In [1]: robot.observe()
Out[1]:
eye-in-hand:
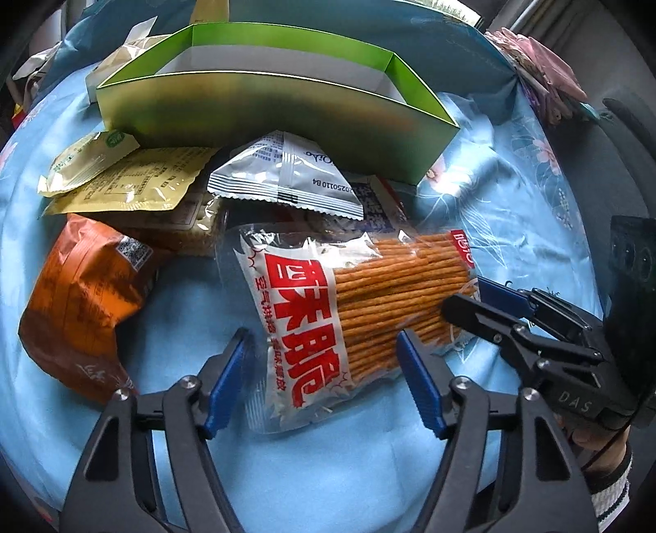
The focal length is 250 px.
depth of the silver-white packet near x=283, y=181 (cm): 11.4
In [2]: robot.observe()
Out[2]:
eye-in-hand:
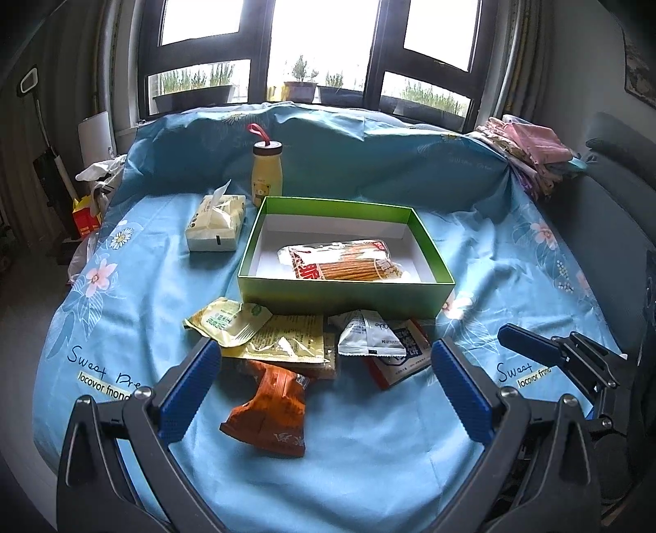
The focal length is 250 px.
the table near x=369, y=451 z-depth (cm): 19.9
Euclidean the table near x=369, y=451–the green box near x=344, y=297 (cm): 17.9
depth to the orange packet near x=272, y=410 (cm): 18.8
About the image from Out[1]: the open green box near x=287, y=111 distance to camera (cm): 13.7
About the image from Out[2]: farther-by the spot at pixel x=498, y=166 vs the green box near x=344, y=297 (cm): 33.1
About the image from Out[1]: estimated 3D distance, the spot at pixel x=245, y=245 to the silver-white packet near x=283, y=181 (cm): 3.7
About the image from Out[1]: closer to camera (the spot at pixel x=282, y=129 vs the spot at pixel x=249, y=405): spot at pixel x=249, y=405
